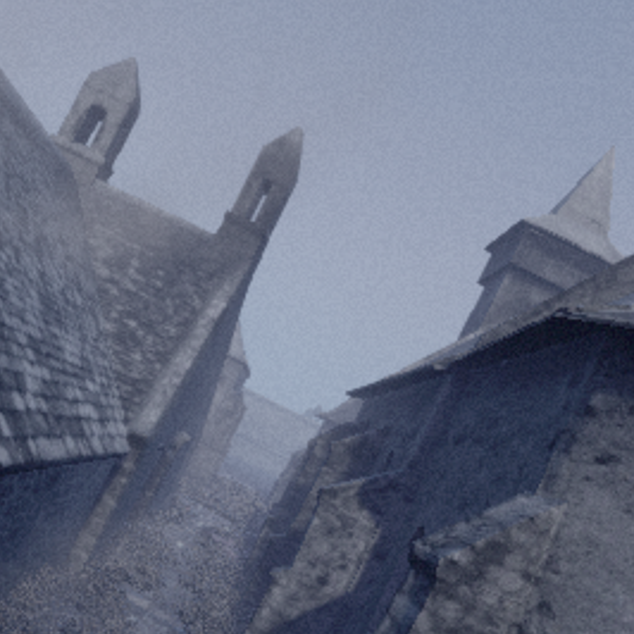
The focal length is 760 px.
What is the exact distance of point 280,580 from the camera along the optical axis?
1462cm

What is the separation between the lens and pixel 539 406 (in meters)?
10.7

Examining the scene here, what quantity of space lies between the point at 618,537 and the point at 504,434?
319 cm

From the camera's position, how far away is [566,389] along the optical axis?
10.0 meters

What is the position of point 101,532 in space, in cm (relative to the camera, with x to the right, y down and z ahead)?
(-451, 448, 1517)

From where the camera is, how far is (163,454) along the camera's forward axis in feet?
73.0

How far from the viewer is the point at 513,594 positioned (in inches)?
339

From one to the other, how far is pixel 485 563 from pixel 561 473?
1486mm

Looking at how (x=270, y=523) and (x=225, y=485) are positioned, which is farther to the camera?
(x=225, y=485)

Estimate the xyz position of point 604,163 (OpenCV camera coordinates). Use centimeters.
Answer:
(1078, -585, 3139)

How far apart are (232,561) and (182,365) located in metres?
8.48

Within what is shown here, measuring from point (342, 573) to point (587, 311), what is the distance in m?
7.80

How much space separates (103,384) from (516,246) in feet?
60.5

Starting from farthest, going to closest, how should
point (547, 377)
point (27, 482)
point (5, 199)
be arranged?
point (5, 199) > point (547, 377) > point (27, 482)

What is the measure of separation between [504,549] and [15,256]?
27.0 ft

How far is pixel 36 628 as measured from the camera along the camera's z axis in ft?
36.0

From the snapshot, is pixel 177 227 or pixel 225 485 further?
pixel 225 485

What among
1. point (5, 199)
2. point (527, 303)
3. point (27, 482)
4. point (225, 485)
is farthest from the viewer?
point (225, 485)

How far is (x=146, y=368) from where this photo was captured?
694 inches

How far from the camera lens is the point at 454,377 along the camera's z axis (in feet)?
50.5

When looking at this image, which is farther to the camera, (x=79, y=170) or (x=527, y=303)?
(x=527, y=303)

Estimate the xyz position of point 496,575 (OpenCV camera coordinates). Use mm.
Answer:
(1894, 2827, 8530)

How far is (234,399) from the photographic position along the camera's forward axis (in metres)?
45.4
